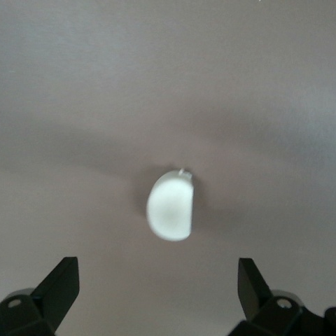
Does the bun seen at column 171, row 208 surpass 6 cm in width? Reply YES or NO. NO
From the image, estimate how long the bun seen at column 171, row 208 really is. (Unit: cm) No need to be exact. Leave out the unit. 7
